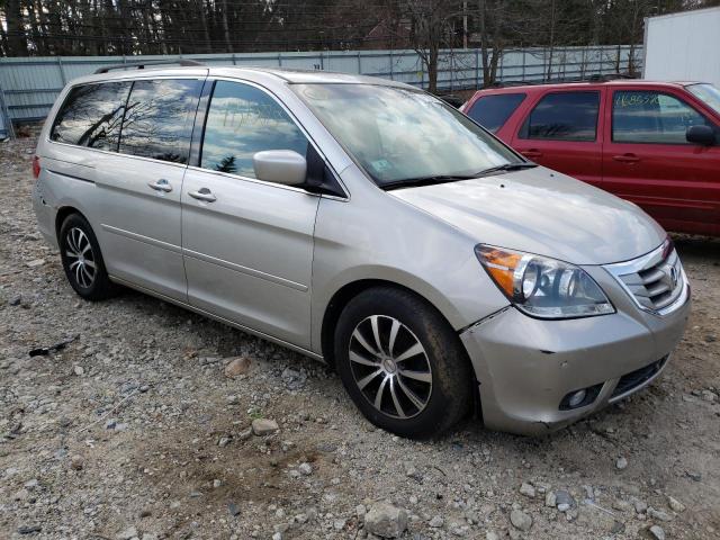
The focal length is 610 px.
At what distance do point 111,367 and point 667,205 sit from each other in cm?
493

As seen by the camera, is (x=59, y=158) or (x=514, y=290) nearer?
(x=514, y=290)

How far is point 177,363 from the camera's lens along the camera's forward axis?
3.82 meters

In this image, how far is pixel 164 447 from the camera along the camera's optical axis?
2938 millimetres

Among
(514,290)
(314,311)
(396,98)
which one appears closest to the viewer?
(514,290)

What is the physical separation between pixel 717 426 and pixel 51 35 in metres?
29.3

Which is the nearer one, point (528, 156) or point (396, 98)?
point (396, 98)

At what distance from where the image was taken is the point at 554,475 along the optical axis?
2668mm

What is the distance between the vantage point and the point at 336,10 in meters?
32.1

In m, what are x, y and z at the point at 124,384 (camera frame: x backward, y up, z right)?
(-3.57, -0.67, -1.39)

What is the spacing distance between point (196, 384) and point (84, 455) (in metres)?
0.78

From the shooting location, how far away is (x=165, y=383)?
3570 millimetres

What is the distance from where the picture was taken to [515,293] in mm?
2459

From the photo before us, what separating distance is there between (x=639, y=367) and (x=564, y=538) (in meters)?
0.80

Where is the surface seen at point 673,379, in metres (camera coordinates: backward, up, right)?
(-3.45, -0.62, 1.78)

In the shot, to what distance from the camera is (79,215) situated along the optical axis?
183 inches

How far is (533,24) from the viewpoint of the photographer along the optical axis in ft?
87.3

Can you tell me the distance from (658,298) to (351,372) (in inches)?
57.7

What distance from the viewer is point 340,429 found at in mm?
3053

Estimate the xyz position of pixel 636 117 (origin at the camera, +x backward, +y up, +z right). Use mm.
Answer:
(-5840, 1468, 2660)

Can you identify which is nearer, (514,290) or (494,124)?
(514,290)

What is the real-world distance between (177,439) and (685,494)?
2.31 metres

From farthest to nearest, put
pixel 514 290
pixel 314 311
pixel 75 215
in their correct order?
pixel 75 215 → pixel 314 311 → pixel 514 290
